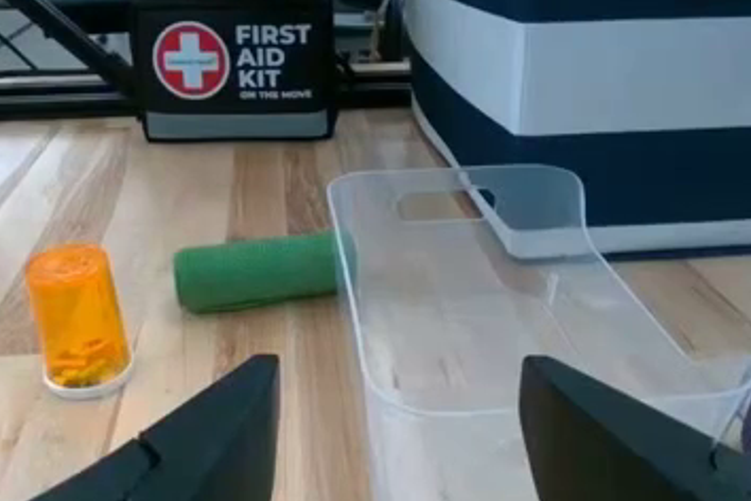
required lateral move for the green roll at pixel <253, 272>:
left
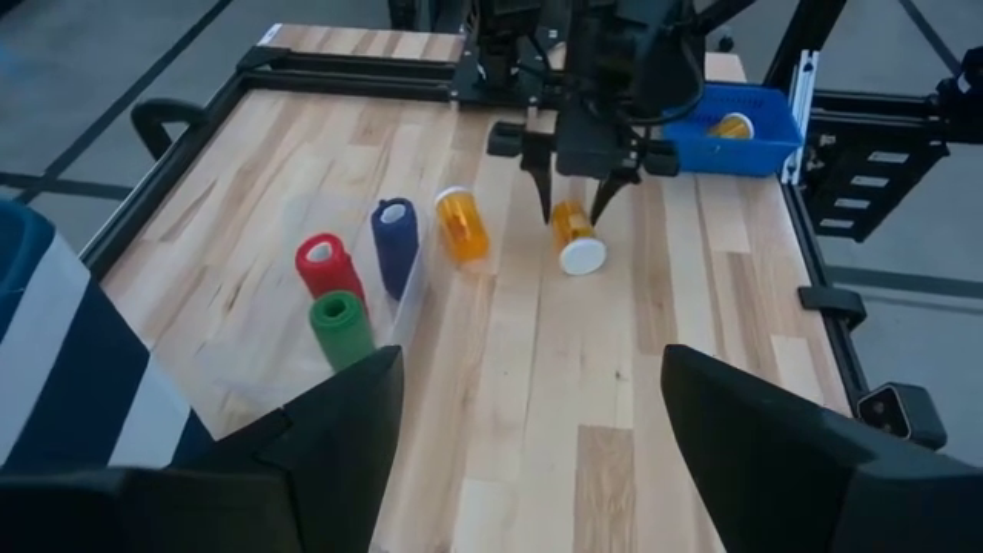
required lateral move for the white-capped orange pill bottle at pixel <458, 217>:
left
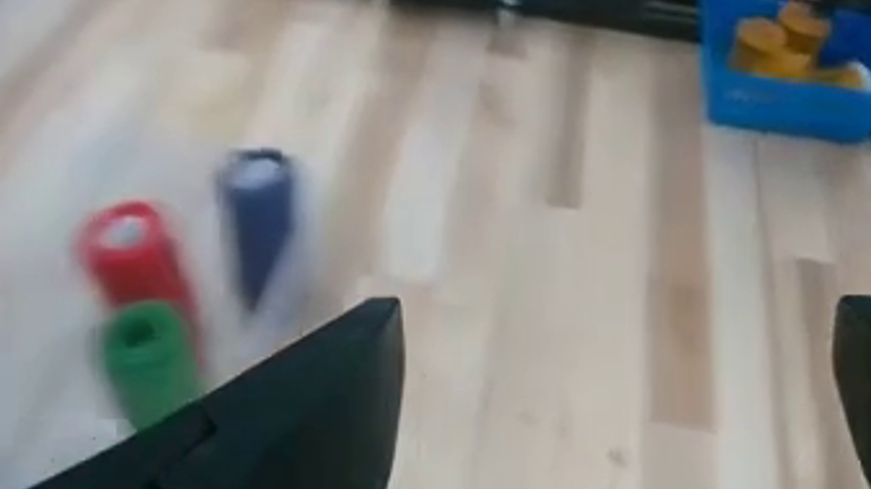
required lateral move for the green roll at pixel <151, 371>:
left
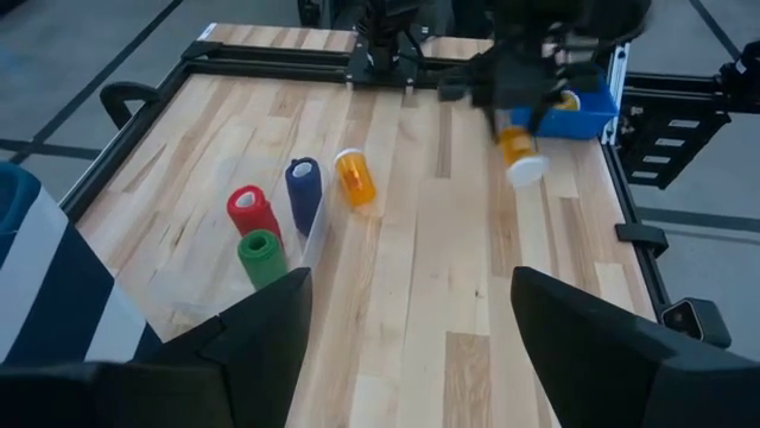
required lateral move for the green roll at pixel <259, 249>:
left
